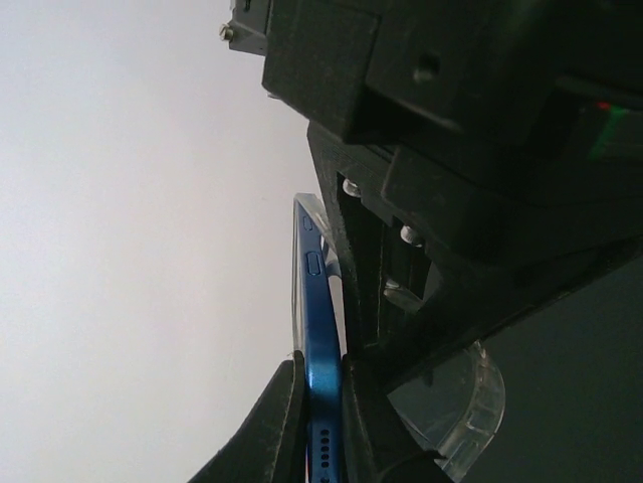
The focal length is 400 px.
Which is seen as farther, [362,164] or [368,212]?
[368,212]

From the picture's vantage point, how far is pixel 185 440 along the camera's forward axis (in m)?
0.501

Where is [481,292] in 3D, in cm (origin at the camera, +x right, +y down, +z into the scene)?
(2.6, 0.8, 6.4)

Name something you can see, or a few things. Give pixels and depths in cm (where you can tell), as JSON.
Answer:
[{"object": "clear case", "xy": [457, 404]}, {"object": "blue phone", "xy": [325, 333], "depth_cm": 9.1}]

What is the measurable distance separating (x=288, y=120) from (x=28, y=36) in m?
0.314

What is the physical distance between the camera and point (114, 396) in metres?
0.462

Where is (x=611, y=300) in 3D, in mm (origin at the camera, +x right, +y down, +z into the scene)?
(231, 45, 312)

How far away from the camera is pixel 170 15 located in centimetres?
49.7

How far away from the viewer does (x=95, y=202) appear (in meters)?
0.458

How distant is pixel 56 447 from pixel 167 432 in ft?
0.381

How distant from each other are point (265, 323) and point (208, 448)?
17.7cm

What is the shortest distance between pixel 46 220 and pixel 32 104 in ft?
0.424

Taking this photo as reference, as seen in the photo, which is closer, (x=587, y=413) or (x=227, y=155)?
(x=587, y=413)

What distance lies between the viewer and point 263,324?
0.555 meters

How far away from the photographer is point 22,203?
0.425 m

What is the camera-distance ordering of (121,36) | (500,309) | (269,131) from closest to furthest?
(500,309) → (121,36) → (269,131)

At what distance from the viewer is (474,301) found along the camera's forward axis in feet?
0.217

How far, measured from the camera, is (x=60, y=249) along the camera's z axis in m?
0.440
